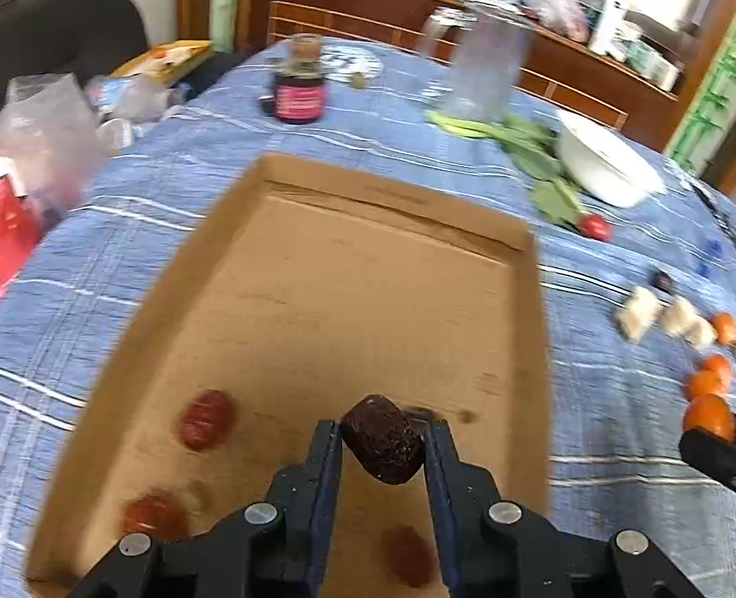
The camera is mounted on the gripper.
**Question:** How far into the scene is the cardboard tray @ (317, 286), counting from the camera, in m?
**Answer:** That's 0.260m.

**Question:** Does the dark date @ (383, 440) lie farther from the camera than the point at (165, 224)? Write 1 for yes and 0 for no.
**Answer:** 0

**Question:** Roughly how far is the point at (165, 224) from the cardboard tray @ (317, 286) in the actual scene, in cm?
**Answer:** My estimate is 12.2cm.

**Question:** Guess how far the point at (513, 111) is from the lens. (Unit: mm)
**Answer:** The depth is 515mm.

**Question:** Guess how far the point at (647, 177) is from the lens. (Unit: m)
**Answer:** That's 0.406m.

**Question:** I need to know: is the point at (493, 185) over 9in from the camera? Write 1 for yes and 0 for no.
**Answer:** 1

